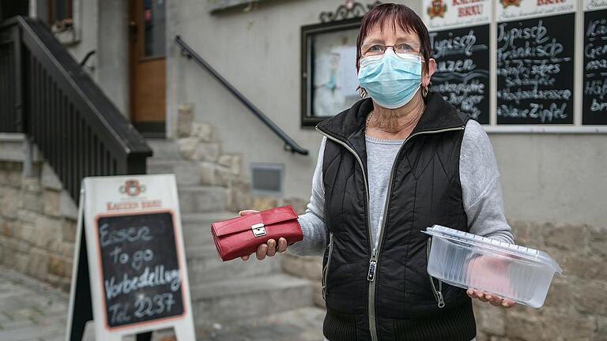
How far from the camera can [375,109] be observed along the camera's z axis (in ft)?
6.78

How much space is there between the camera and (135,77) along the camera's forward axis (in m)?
8.07

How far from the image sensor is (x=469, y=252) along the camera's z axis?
5.73ft

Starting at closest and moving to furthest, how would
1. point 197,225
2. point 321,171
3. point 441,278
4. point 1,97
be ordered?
point 441,278
point 321,171
point 197,225
point 1,97

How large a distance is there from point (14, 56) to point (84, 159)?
2.02 meters

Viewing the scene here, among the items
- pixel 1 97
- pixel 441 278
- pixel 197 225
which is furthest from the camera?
pixel 1 97

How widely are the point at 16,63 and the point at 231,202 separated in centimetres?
254

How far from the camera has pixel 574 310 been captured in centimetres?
369

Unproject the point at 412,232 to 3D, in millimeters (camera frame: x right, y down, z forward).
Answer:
(312, 178, 1818)

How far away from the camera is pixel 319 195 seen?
215 cm

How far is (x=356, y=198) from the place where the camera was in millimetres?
1910

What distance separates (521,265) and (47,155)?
5220 mm

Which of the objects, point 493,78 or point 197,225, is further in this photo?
point 197,225

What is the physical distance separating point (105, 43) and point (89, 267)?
191 inches

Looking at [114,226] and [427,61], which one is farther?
[114,226]

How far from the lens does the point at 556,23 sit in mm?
3725

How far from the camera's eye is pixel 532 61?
12.6ft

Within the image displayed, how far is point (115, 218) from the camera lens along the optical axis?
3965 mm

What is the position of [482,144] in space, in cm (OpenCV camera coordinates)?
(53, -8, 186)

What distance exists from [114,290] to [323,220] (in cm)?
210

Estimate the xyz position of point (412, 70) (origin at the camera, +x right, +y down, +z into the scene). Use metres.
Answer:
(0.34, -0.31, 1.97)

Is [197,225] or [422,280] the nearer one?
[422,280]

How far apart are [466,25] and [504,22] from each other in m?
0.27
